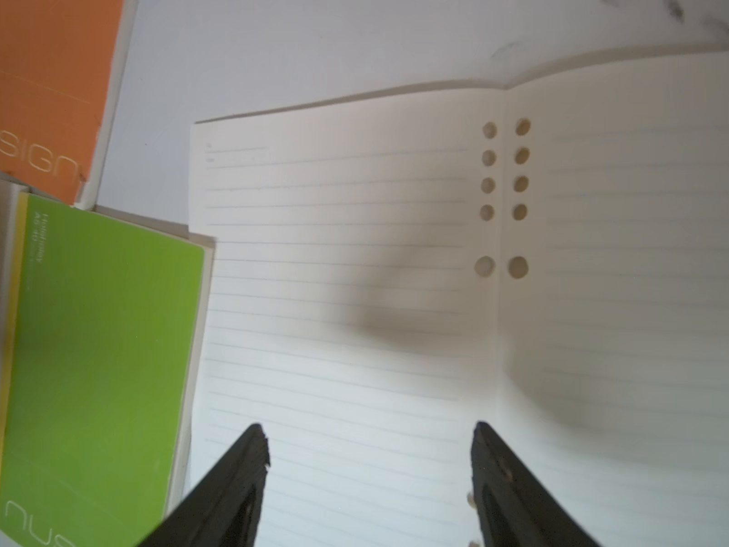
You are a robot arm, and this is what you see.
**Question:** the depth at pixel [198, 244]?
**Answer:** 0.160 metres.

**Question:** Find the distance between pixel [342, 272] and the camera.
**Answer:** 0.141 metres.

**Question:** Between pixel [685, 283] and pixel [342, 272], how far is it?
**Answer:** 0.126 metres.

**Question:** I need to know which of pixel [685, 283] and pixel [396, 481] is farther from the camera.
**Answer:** Pixel [396, 481].

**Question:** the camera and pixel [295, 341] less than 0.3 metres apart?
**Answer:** Yes.

